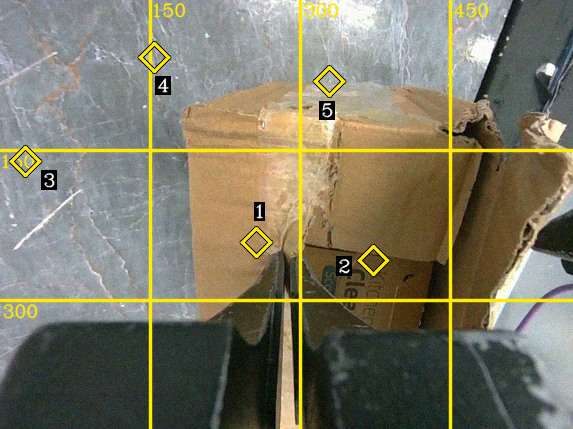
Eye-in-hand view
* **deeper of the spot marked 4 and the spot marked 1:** spot marked 4
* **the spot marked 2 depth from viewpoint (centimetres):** 16
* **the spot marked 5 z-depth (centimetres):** 26
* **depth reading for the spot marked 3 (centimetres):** 23
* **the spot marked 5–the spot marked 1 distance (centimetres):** 16
